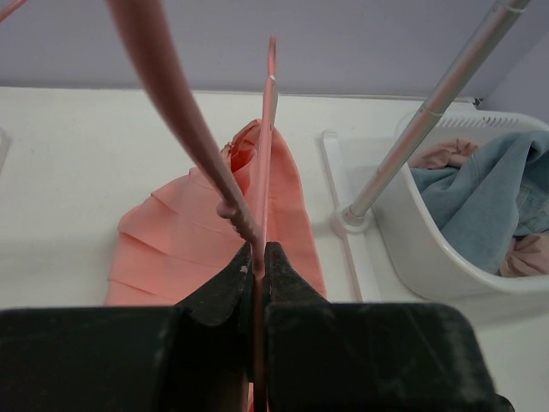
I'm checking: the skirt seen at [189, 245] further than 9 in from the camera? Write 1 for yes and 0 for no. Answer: 1
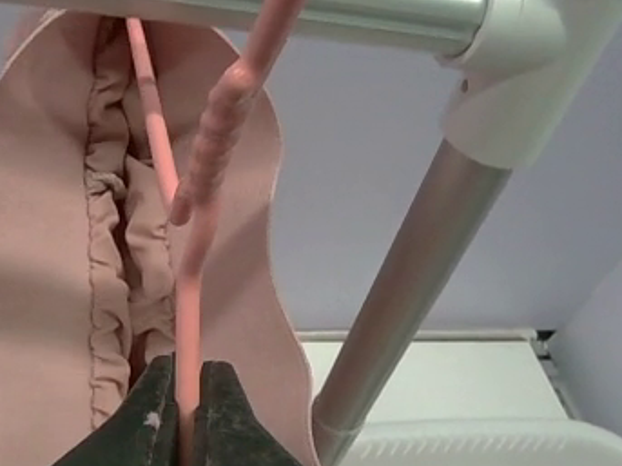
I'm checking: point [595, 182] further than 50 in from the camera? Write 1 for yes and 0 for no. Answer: 0
